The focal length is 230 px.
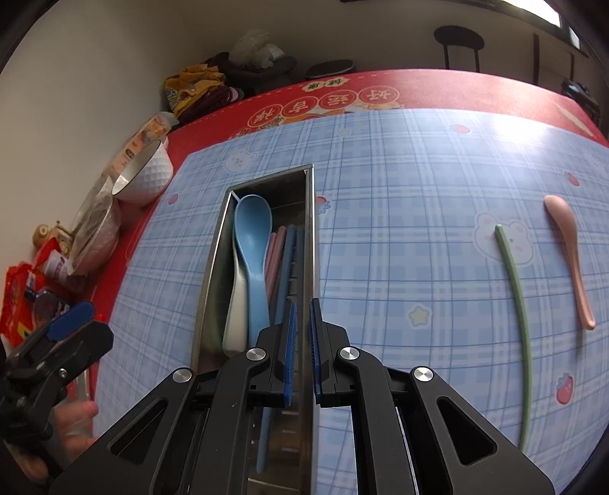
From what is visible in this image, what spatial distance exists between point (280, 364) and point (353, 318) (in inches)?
4.12

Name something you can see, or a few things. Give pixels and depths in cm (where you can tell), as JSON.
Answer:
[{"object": "blue spoon", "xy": [251, 236], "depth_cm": 21.2}, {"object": "long steel utensil tray", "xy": [207, 274], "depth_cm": 18.5}, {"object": "pink spoon", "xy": [569, 251]}, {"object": "green chopstick", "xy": [517, 304]}]

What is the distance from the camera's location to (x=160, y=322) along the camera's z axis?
0.764 feet

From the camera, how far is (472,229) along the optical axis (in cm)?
16.3

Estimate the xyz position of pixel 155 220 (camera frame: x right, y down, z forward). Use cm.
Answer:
(-24.9, -5.5, 34.9)

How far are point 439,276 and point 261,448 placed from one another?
193 mm

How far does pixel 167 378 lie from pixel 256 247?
0.155m

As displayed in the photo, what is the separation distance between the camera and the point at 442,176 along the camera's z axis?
19.9 centimetres

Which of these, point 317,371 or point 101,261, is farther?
point 101,261

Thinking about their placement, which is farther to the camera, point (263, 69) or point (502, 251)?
point (263, 69)

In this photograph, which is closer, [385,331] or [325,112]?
[385,331]

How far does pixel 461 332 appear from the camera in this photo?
0.433 ft

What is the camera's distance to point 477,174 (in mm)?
184

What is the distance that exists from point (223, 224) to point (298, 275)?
84 mm

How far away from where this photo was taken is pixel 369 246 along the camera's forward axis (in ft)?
0.632

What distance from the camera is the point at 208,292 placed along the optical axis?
17.8cm

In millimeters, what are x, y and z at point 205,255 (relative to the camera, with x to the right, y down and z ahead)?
(-109, 3, 257)

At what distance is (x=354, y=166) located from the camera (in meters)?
0.244
